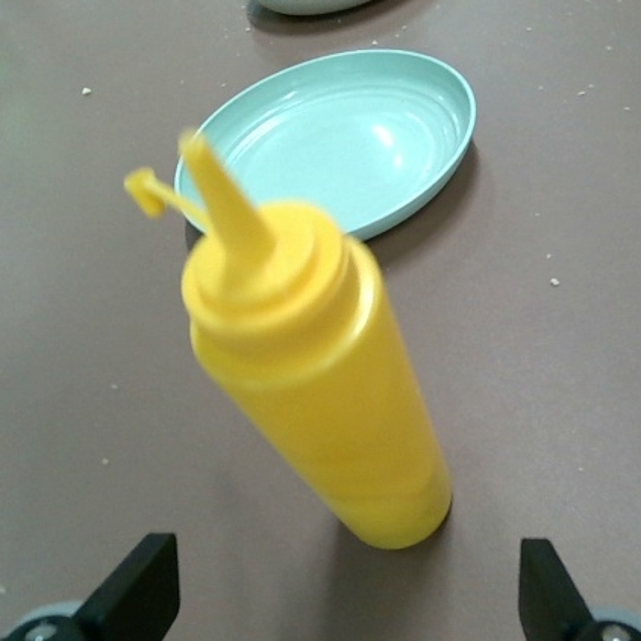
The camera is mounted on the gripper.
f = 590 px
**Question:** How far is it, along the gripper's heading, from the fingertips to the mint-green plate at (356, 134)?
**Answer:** 10.2 inches.

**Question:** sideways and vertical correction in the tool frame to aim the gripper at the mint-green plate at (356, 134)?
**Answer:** 0.5 inches to the left / 6.7 inches up.

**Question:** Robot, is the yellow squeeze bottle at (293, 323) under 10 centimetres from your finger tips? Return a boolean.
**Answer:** True

